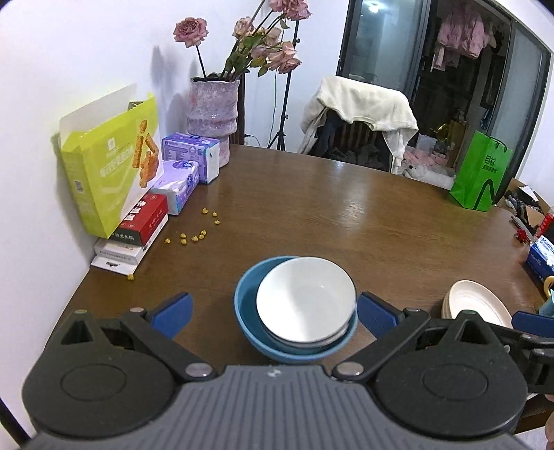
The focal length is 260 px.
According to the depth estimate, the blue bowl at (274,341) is 271 mm from the camera.
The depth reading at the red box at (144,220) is 395 mm.
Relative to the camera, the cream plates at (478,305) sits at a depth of 383 mm.
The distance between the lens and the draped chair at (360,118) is 1373 mm.
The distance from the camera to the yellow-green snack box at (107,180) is 319 mm.
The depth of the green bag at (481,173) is 673 mm.
